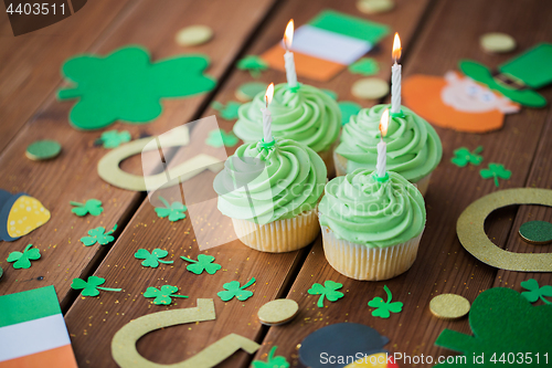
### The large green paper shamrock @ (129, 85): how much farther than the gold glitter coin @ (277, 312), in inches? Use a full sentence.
The difference in camera distance, the large green paper shamrock @ (129, 85) minus the gold glitter coin @ (277, 312), is 7.2 inches.

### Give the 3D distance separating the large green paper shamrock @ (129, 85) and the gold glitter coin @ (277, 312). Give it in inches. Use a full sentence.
Taking depth into account, the large green paper shamrock @ (129, 85) and the gold glitter coin @ (277, 312) are 10.5 inches apart.

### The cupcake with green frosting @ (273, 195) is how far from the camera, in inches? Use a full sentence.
The cupcake with green frosting @ (273, 195) lies at roughly 21.2 inches from the camera.

